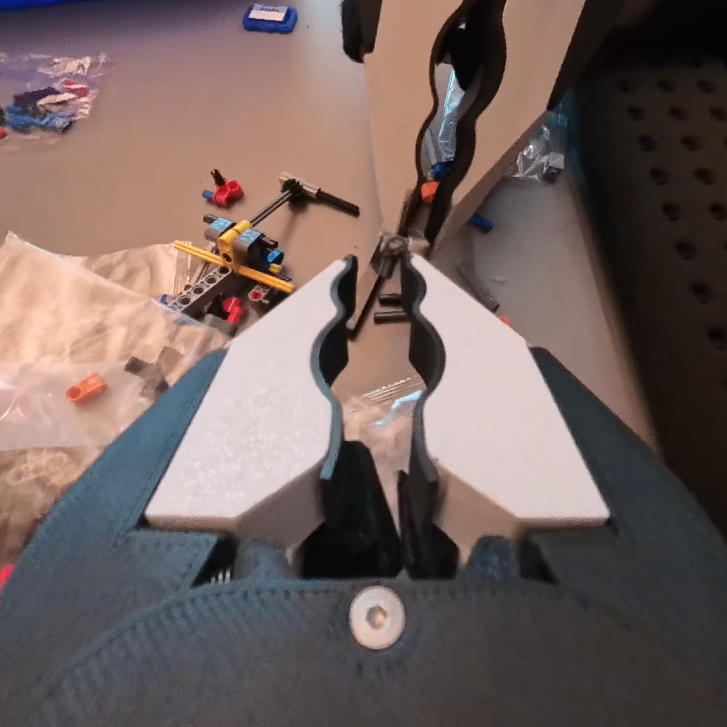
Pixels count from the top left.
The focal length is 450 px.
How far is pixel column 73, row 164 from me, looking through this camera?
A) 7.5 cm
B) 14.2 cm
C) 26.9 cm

C

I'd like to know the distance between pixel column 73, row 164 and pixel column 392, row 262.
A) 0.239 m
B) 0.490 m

A

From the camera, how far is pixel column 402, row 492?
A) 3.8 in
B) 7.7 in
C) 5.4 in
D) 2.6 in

B

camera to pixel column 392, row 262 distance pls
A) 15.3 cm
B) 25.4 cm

A

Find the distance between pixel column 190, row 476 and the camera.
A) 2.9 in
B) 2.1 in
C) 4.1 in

A

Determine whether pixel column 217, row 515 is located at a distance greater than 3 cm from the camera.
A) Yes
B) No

A

